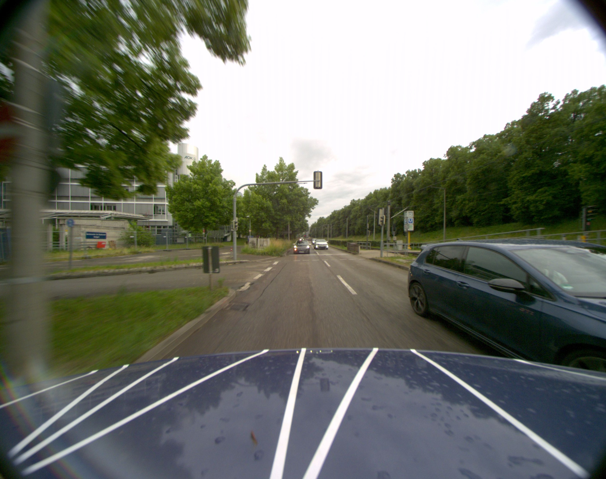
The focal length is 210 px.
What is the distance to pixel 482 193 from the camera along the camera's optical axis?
118 feet

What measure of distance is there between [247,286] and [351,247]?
667 inches

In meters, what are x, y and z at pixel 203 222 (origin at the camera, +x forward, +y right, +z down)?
(33.35, -15.71, -3.08)

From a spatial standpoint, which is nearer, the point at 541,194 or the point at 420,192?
the point at 541,194

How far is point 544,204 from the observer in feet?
88.0

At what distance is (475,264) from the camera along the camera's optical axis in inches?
160

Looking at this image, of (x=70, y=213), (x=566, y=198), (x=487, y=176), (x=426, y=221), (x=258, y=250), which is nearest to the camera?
(x=258, y=250)

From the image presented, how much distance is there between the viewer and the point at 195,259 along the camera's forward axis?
47.2 feet

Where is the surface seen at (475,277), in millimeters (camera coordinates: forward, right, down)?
(4052, 3266, 685)

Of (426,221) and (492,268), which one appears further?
(426,221)

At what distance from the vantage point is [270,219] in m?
26.7

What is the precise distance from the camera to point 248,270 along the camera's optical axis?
11735mm

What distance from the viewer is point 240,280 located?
8893 millimetres

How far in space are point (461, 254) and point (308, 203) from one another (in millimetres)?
25676

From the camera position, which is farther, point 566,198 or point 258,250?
point 566,198

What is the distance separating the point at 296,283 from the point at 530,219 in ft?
127

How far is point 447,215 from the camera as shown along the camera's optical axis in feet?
142

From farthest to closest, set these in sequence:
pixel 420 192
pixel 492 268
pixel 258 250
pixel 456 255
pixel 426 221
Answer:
1. pixel 420 192
2. pixel 426 221
3. pixel 258 250
4. pixel 492 268
5. pixel 456 255

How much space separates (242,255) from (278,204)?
429 inches

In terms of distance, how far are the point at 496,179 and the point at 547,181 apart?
10.9m

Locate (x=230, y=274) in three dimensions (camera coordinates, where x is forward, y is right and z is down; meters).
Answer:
(10.38, -3.59, 1.61)

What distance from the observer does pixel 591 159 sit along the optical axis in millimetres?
24385

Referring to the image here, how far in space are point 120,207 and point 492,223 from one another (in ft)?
153
